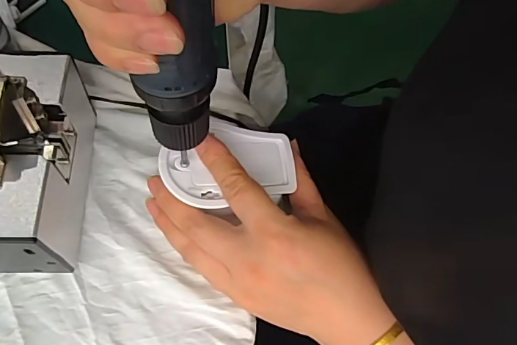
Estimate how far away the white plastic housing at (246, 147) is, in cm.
28.2
